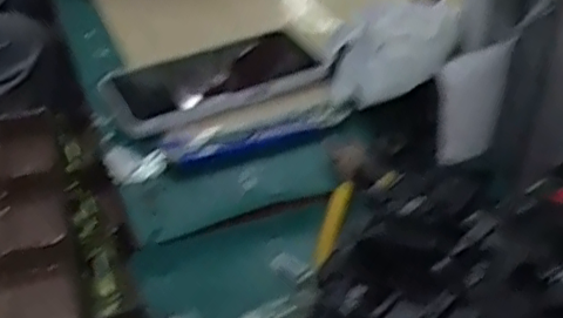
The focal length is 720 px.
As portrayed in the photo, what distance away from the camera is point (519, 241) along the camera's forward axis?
14.48 inches

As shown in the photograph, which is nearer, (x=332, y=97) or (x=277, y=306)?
(x=277, y=306)

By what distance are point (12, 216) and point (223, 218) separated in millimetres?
664

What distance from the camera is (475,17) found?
0.48m

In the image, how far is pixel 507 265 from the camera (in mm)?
355

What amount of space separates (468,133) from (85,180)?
2.438 feet

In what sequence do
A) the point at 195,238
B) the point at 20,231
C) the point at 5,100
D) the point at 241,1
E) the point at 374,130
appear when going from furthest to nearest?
the point at 5,100
the point at 20,231
the point at 241,1
the point at 374,130
the point at 195,238

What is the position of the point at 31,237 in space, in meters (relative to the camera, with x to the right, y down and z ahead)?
(-0.369, 0.116, 1.040)

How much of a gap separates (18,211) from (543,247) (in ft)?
2.67

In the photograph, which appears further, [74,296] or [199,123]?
[74,296]

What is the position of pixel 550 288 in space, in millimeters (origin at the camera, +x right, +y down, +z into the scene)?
(127, 61, 342)

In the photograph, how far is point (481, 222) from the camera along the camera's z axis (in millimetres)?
379

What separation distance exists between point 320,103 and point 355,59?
40mm

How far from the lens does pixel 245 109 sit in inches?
20.63

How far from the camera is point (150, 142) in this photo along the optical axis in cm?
49.9

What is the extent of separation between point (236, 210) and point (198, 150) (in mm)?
63

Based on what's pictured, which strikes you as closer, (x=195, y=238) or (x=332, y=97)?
(x=195, y=238)

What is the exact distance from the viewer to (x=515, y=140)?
446 mm

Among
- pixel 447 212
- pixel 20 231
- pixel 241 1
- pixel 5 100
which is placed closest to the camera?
pixel 447 212

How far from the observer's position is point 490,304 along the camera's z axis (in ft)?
1.12

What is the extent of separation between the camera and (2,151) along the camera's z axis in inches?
42.14

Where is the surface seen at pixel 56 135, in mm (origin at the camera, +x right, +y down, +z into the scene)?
(-351, -37, 1109)

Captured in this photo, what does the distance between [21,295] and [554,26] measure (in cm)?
73.4
